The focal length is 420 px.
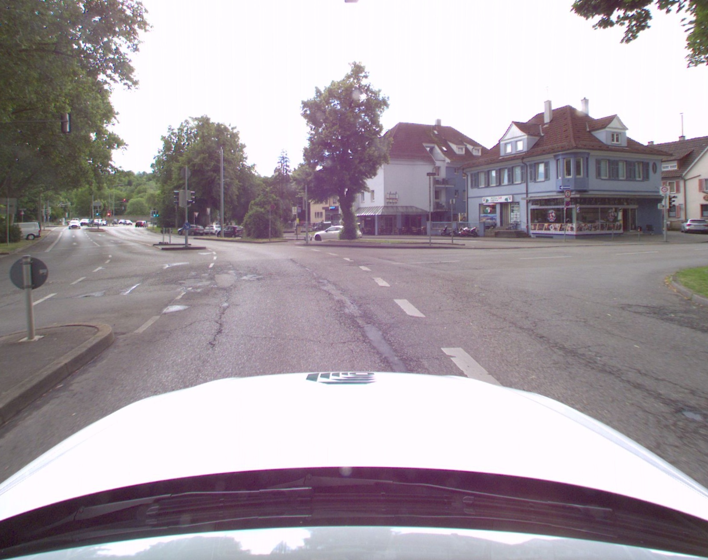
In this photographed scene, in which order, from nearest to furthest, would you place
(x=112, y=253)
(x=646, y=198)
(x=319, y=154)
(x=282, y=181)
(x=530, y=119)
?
(x=112, y=253) → (x=319, y=154) → (x=646, y=198) → (x=530, y=119) → (x=282, y=181)

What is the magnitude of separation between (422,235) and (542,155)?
13.4m

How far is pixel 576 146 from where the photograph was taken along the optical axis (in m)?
32.1

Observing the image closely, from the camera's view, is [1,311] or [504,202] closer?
[1,311]

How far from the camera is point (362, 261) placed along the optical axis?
1575 centimetres

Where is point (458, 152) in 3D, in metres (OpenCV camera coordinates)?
(13.14, -16.01, 51.55)

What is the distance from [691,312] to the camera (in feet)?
24.3

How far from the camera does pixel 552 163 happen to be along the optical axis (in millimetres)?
35057

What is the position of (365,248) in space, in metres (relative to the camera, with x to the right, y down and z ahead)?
(0.59, -1.77, 23.25)

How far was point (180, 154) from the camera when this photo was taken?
2824 inches

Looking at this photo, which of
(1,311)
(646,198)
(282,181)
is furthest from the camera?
(282,181)

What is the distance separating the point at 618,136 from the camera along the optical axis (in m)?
35.3

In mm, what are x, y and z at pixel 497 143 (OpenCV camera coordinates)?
(15201, -14412, 43493)

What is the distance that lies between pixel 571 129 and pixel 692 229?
15.8 m

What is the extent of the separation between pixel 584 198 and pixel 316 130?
2248cm

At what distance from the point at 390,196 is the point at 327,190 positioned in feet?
62.9

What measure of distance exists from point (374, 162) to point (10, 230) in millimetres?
32240

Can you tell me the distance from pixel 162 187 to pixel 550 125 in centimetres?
6611

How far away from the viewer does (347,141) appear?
27.3 m

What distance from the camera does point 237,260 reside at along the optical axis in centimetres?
1639

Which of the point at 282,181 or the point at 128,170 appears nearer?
the point at 128,170

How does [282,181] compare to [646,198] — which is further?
[282,181]

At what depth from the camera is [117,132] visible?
4379 centimetres
